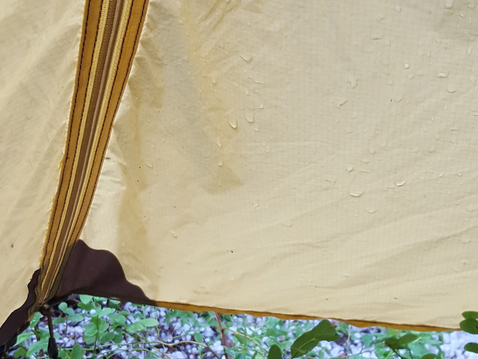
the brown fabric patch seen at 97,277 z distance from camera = 62.4 centimeters.
